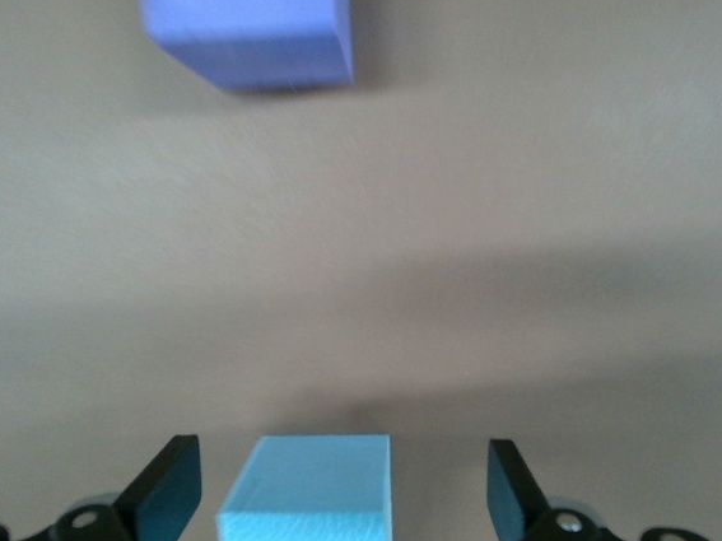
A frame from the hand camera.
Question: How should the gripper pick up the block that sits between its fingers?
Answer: Close both fingers gently on its opposite sides.

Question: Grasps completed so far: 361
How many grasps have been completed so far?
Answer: 361 grasps

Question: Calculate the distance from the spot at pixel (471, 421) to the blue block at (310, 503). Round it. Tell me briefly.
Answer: approx 9 cm

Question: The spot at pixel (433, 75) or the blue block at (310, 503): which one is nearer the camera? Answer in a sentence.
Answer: The blue block at (310, 503) is nearer the lens.

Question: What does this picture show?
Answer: Two blocks, one light blue and one purplish-blue, sit on a plain greyish surface, with dark gripper fingers at the bottom edge.

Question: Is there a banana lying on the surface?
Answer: No, there isn't.

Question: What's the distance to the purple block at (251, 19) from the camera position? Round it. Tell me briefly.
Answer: About 15 cm.

